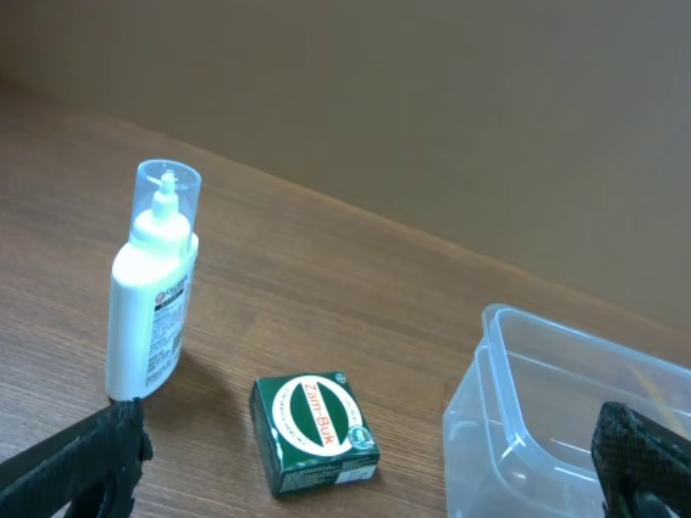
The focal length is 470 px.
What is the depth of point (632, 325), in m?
0.615
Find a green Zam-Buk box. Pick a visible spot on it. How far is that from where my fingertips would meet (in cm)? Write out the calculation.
Where the fingertips would meet: pixel (367, 425), depth ~ 9.5 cm
Green Zam-Buk box: pixel (318, 448), depth ~ 25.9 cm
Forward = object depth - fingertip depth = 25.9 - 9.5 = 16.4 cm
Right of the fingertips ~ -2.9 cm
Down from the fingertips ~ 7.1 cm
Total distance = sqrt(forward**2 + right**2 + down**2) = sqrt(16.4**2 + (-2.9)**2 + 7.1**2) = 18.1 cm
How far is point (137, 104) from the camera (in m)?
0.595
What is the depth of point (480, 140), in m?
0.569
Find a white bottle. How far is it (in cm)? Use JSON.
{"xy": [156, 259], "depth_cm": 23.0}
